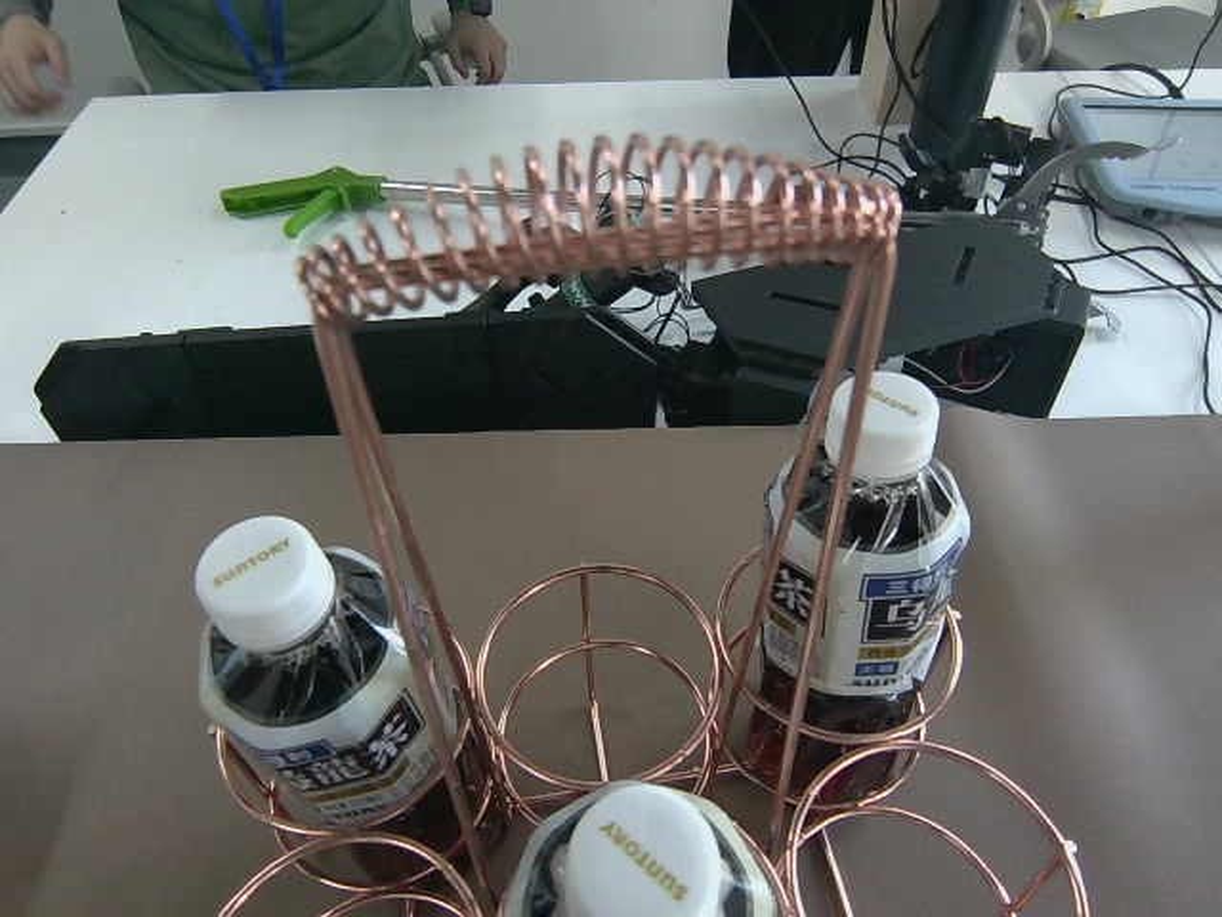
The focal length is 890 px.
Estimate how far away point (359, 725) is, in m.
0.24
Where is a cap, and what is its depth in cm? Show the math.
Position in the image: (264, 577)
Edges: (230, 527), (301, 638)
Span in pixels = √((301 − 230)² + (638 − 527)²) = 132 px
Actual span ≈ 3.4 cm
Depth = focal length × actual span ÷ span in pixels = 890 × 3.4 ÷ 132 = 22.9 cm
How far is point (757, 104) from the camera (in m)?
1.05
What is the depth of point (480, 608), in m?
0.47
